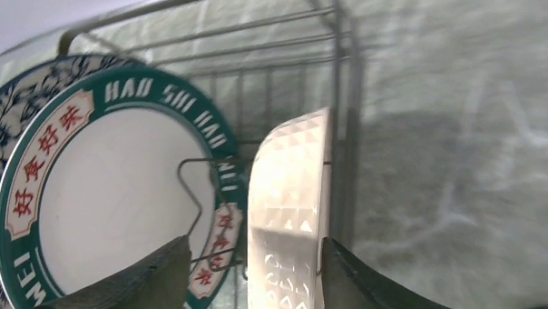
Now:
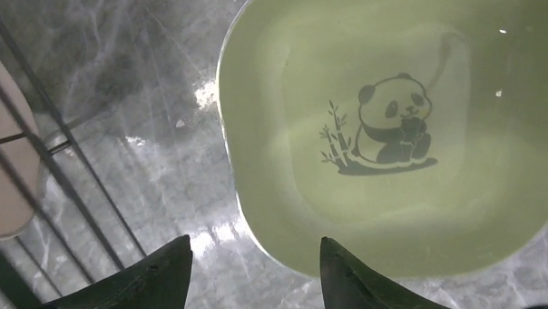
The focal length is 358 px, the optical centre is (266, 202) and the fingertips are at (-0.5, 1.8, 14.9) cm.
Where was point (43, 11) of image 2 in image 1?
[376, 200]
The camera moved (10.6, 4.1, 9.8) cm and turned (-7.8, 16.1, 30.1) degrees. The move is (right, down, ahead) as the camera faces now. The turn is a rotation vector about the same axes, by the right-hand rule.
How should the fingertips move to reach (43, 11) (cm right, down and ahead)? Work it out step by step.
In image 1: (376, 200)
Lens distortion: small
With the camera's turn undone = (376, 200) rotated by (7.8, -16.1, -30.1) degrees = (250, 126)
Shift in x = 250 - 43 = 207 px
Pixels from centre = 250 - 266 = -16 px
Depth = (focal length * move right - pixels from centre * move ahead) / shift = (358 * 10.6 - (-16) * 9.8) / 207 = (3794.8 - (-156.8)) / 207 = 3951.6 / 207 = 19.1 cm
Right of the camera: about -12.1 cm
Down from the camera: about -10.3 cm
Offset = (right, down, depth) - fingertips = (-12.1, -10.3, 19.1) - (-0.5, 1.8, 14.9) = (-11.6, -12.1, 4.2) cm
Would closing now pinch that exact spot? no
